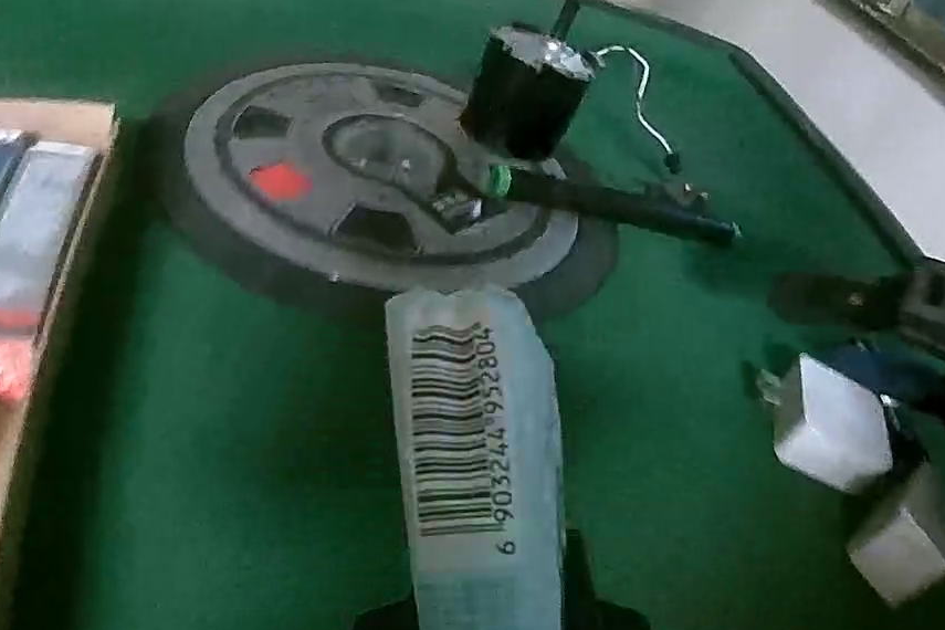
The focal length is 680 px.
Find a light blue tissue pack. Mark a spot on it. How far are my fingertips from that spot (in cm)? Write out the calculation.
Where the fingertips would meet: pixel (490, 563), depth ≈ 13.1 cm
Light blue tissue pack: pixel (478, 474), depth ≈ 7.6 cm
Ahead = object depth - fingertip depth = 7.6 - 13.1 = -5.5 cm
Right of the fingertips ≈ -0.1 cm
Down from the fingertips ≈ -2.5 cm
Distance = √(ahead² + right² + down²) = √((-5.5)² + (-0.1)² + (-2.5)²) = 6.0 cm
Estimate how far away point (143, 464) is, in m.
0.168
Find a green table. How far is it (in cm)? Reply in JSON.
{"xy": [223, 431], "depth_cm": 18.4}
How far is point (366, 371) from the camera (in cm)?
21.6
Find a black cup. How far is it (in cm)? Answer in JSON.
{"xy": [529, 88], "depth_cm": 30.8}
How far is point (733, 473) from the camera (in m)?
0.243
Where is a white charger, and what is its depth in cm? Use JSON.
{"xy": [826, 420], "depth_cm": 24.8}
